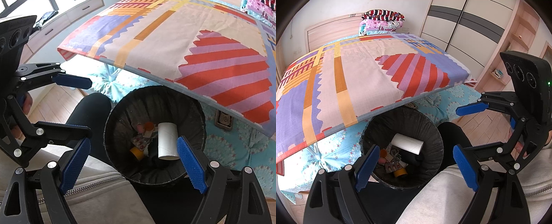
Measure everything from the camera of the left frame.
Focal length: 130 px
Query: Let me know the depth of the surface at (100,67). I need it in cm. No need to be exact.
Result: The surface at (100,67) sits about 62 cm away.
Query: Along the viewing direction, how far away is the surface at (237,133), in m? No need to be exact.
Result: Estimated at 0.36 m.
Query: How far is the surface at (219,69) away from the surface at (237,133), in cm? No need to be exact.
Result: Around 32 cm, point to point.
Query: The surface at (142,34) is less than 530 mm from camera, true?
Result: Yes.
